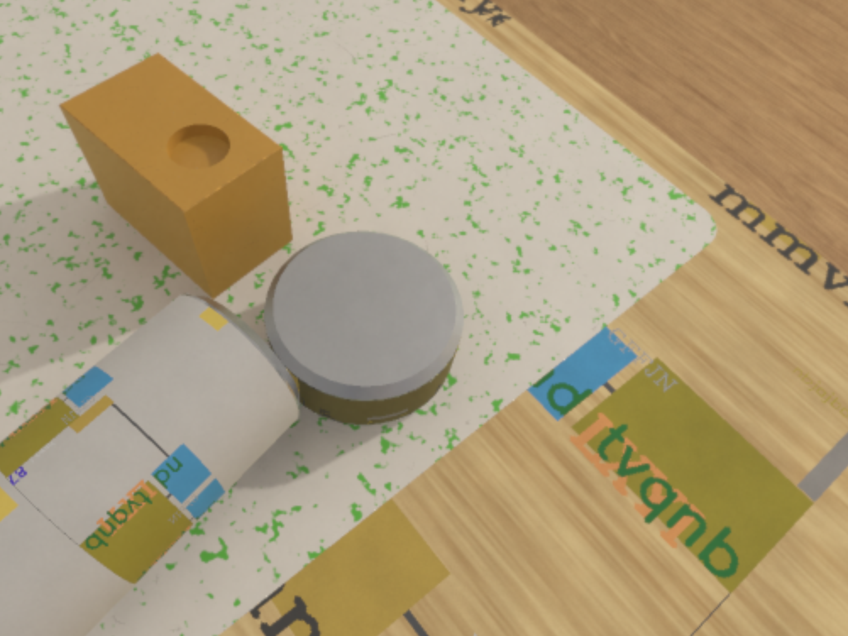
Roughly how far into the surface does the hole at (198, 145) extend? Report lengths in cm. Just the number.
0.6
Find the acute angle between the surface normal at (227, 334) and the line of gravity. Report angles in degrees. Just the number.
11
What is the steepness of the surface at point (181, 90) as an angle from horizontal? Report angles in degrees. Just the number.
0
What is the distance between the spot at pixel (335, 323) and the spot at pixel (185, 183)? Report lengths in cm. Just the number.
8.3
